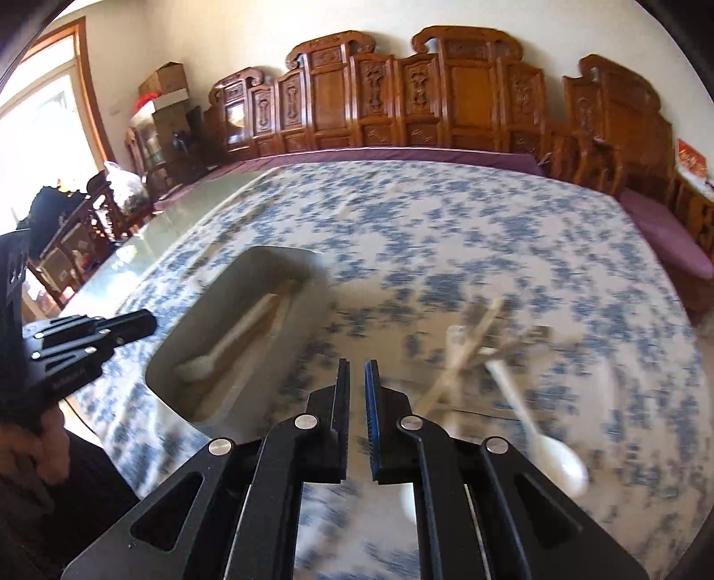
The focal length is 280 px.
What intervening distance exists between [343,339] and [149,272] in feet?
1.497

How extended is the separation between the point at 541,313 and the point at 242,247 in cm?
44.2

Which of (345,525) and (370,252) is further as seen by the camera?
(370,252)

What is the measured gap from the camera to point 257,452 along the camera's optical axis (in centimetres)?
7.1

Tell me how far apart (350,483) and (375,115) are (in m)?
1.393

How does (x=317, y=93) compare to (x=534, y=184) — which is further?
(x=317, y=93)

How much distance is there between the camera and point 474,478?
0.205ft

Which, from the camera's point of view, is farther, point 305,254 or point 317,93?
point 317,93

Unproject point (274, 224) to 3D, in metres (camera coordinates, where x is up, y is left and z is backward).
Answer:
(0.136, 0.144, -0.463)

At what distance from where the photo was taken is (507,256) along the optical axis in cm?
31.7

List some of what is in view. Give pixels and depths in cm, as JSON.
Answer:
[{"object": "tray", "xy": [170, 362], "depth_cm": 23.2}]

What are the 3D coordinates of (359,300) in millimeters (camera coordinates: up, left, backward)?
(1, -5, -300)

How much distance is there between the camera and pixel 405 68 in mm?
916

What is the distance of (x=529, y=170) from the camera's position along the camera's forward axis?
2.604 feet

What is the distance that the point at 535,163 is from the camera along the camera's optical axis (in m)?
0.833

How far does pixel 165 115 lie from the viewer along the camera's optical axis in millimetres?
1226

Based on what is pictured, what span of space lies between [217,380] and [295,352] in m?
0.094

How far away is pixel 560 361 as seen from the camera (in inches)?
8.02
